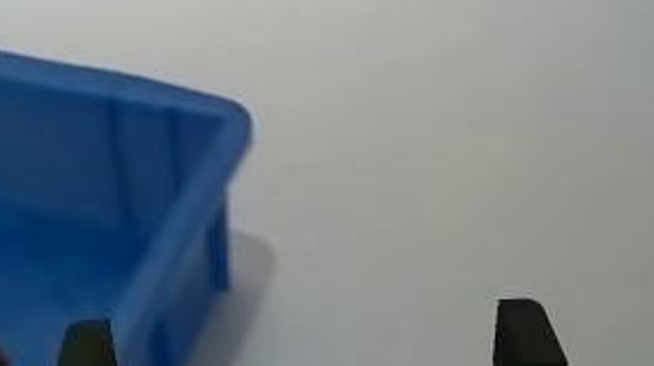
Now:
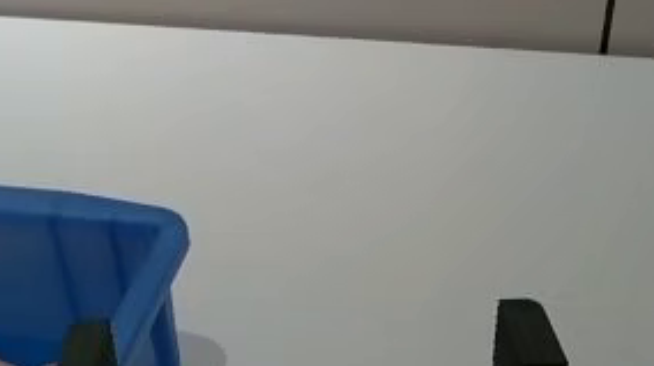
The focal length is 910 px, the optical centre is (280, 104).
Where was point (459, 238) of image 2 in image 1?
[531, 158]
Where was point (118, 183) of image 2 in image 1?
[175, 68]
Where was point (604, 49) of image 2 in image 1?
out of view
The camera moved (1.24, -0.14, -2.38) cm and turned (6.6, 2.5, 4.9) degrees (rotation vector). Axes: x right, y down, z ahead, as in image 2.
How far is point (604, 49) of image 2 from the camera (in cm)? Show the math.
In image 1: out of view, so can't triangulate
Depth by eye ≈ 54.2 cm
